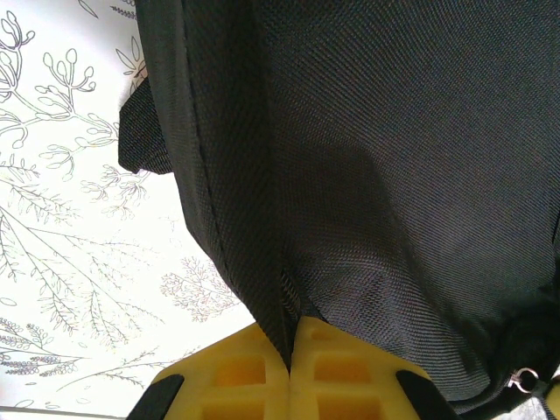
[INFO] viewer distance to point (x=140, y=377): 22.6cm
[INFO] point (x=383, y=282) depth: 14.0cm
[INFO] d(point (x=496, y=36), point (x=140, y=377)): 28.5cm
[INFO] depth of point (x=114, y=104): 16.3cm
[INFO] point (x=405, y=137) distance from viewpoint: 16.7cm
